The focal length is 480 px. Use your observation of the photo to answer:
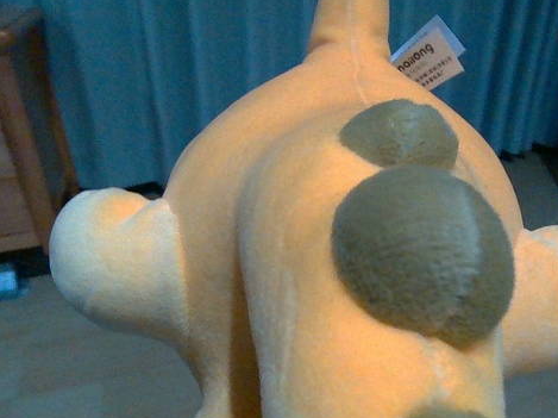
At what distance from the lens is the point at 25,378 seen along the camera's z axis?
0.776m

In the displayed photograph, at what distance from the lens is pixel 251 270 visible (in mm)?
79

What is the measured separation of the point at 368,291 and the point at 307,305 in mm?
10

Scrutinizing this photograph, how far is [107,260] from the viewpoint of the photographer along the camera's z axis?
0.434 ft

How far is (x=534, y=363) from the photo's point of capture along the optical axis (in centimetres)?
13.2

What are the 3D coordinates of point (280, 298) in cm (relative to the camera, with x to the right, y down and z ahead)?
(0.0, 1.3, 6.9)

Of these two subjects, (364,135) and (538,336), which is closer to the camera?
(364,135)

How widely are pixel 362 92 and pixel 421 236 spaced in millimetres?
93

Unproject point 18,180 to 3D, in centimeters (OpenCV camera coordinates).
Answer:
(-47.4, -5.1, 88.6)

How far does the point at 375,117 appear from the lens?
73 millimetres

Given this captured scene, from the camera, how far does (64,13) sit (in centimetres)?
105.8

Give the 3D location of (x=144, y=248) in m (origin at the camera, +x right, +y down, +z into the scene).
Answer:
(-0.037, 0.011, 0.131)

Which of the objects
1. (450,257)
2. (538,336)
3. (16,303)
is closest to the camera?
(450,257)

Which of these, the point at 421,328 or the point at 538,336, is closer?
the point at 421,328

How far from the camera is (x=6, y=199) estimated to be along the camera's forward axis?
89.3cm

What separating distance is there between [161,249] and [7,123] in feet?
2.802

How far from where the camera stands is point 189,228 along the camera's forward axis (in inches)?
5.00

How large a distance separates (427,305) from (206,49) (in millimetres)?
1173

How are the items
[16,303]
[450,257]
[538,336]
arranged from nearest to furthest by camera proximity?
[450,257] → [538,336] → [16,303]

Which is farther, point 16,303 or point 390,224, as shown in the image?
point 16,303

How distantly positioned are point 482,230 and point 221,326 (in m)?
0.077

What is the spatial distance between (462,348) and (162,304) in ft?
0.292

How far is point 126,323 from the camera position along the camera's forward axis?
0.134 m
